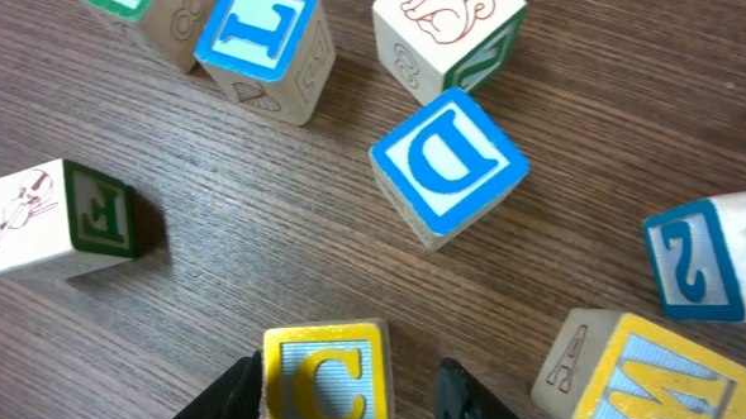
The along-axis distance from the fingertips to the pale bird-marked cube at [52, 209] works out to 3.7cm.
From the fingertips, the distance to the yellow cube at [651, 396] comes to 6.7cm.
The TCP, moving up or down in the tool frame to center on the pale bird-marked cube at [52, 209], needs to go 2.7cm up.
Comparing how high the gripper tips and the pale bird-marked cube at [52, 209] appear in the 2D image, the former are lower.
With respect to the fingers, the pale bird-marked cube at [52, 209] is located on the left.
